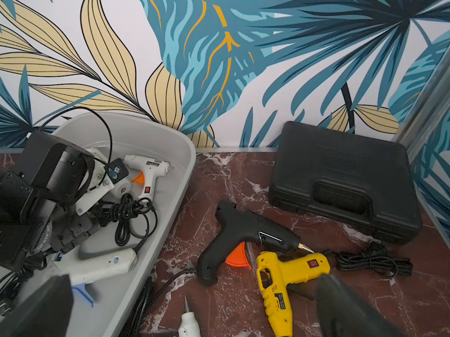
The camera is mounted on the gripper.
* **the yellow glue gun seen at (279, 281) left or right of hand:** Right
* **the black glue gun seen at (247, 233) lateral displacement from the gripper axis:** 94 millimeters to the right
* **the yellow glue gun seen at (279, 281) forward distance from tips along the tool axis:** 203 millimeters
* **the black glue gun seen at (247, 233) forward offset from fingertips along the tool axis:** 272 millimeters
